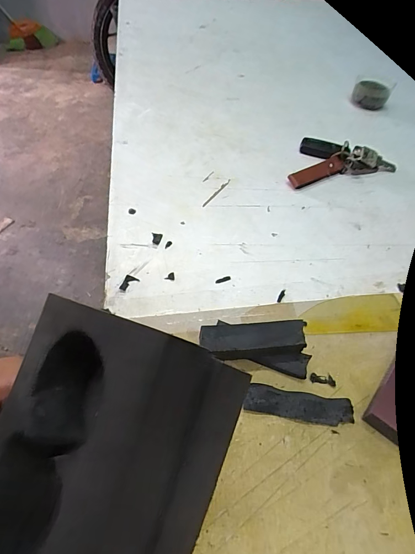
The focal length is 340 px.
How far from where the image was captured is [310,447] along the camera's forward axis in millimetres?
248

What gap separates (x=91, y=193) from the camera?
146.8cm

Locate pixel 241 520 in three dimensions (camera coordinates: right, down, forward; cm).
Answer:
(2.2, 15.6, 21.9)

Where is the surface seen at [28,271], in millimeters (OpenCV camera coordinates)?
(-627, -20, 1199)

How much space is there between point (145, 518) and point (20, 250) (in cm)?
134.6

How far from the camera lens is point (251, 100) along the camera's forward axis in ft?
1.83

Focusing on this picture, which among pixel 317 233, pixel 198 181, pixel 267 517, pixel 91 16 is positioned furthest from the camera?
pixel 91 16

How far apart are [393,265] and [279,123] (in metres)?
0.28

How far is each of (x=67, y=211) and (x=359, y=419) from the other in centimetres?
138.5

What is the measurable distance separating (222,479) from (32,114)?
219.5 centimetres

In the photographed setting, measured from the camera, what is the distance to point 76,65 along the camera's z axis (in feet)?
7.18

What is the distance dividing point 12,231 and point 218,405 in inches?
55.77

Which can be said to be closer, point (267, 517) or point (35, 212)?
point (267, 517)

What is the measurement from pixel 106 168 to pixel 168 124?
3.579 ft

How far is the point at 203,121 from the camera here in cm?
51.0

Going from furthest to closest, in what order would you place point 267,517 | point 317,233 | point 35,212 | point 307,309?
point 35,212 > point 317,233 > point 307,309 > point 267,517

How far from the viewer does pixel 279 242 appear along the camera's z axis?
14.72 inches

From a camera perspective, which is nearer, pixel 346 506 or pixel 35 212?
pixel 346 506

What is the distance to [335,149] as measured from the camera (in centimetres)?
45.8

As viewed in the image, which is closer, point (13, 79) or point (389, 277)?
point (389, 277)

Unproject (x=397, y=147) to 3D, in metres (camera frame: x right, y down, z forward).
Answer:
(0.282, -0.191, 0.506)

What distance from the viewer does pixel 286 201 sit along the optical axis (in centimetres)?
41.3

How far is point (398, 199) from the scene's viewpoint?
0.42 m
